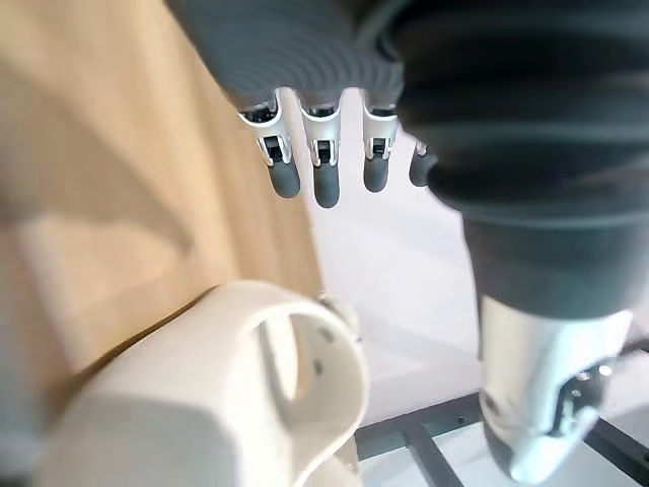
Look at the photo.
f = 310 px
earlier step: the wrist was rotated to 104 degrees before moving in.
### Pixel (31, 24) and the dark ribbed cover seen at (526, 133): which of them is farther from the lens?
pixel (31, 24)

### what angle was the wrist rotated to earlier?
the wrist was rotated to 104 degrees.

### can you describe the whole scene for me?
a dark grey and silver robot hand reaches in from the top and right of the view. below it is a smooth cream-white object with a rounded opening, next to a light wood-look surface. there's a pale white area in the background and some dark metal framing near the bottom right.

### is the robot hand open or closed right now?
it looks open

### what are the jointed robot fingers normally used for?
they're normally used for gripping and handling objects.

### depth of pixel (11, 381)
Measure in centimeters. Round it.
approx. 5 centimetres

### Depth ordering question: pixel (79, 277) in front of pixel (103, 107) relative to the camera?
yes

